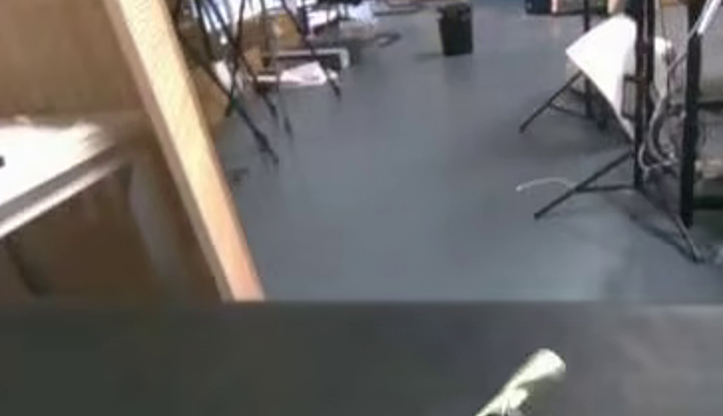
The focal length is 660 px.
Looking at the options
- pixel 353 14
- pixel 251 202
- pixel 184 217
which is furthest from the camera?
pixel 353 14

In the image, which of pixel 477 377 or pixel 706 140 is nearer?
pixel 477 377

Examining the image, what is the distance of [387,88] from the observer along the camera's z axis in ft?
14.37

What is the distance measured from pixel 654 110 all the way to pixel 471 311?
77.97 inches

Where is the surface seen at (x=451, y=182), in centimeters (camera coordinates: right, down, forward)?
(38.5, -10.8, 276.5)

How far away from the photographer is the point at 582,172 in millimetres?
2612

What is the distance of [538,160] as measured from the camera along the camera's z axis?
2.81 metres

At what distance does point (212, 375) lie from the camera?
0.43m

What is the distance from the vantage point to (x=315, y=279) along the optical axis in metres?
2.23

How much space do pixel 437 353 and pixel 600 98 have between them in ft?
10.02

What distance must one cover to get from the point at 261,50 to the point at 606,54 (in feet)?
8.83

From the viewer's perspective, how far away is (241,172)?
11.013 ft

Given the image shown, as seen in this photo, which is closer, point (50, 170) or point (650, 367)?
point (650, 367)

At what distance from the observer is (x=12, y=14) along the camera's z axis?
139.7 cm

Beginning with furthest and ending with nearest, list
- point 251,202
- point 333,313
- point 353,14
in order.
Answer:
point 353,14, point 251,202, point 333,313

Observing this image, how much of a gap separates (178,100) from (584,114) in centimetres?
254.2

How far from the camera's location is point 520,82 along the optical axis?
156.37 inches

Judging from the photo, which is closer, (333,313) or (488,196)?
(333,313)

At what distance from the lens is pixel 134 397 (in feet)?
1.40

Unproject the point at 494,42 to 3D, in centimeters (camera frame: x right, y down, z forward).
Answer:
(105.1, -128.0, 512.6)

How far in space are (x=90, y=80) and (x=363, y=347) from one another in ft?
3.90

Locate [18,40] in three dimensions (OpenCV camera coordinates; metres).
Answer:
(-0.644, -0.314, 1.415)

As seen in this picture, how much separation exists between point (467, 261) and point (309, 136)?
5.822ft
